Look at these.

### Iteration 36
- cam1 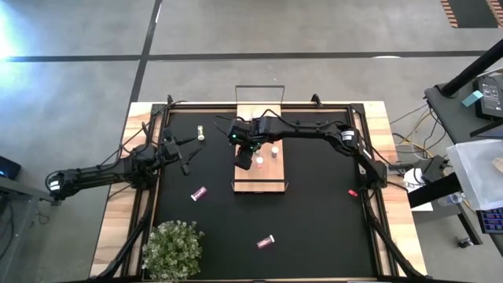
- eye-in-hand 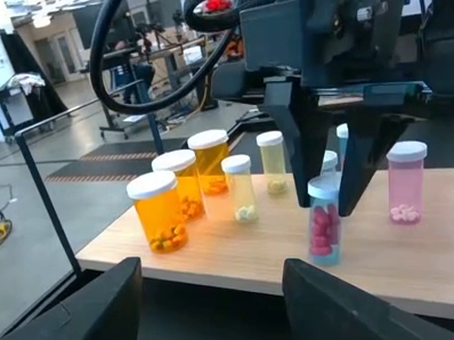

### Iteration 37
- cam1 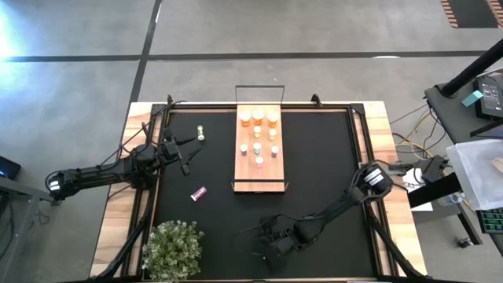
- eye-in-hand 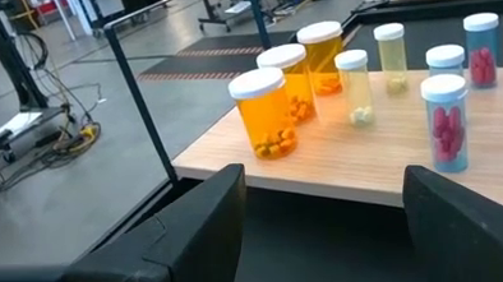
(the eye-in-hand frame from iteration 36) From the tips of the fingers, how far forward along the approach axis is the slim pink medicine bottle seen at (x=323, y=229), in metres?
0.147
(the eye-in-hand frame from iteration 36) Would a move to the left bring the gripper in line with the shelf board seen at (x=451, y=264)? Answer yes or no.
no
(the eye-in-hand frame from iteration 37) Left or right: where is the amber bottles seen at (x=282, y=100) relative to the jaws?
left
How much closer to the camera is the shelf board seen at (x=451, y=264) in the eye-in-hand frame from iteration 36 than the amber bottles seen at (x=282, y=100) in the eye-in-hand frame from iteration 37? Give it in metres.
0.100
